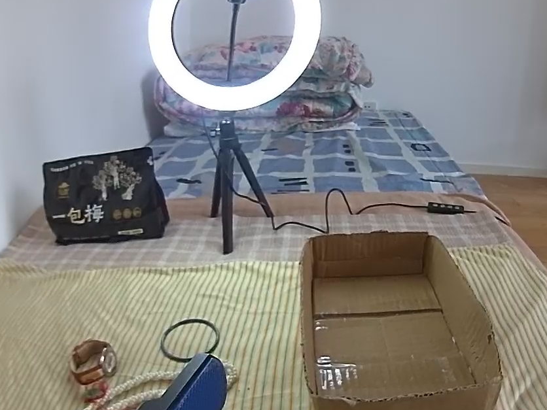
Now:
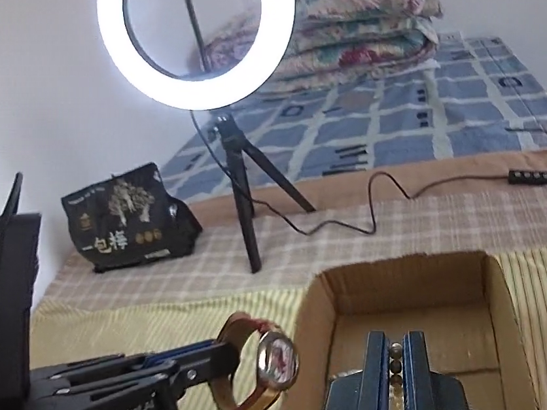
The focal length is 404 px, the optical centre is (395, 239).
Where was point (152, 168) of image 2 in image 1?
[147, 152]
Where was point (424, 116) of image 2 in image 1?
[351, 164]
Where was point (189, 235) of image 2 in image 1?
[161, 221]
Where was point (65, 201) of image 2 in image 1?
[46, 167]
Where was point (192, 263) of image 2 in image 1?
[165, 243]
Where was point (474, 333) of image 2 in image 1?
[419, 289]
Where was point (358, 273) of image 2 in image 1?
[337, 242]
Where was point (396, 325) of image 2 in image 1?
[359, 284]
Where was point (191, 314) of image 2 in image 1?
[174, 276]
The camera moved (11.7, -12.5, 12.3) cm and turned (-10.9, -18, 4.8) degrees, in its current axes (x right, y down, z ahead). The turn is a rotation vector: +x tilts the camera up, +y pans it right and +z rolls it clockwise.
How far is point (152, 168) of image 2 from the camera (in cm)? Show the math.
Same point in image 1: (147, 152)
Lens distortion: too large to triangulate
Depth ≈ 49.4 cm
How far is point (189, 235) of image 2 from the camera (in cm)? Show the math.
Same point in image 1: (161, 221)
Lens distortion: too large to triangulate
Depth ≈ 56.4 cm
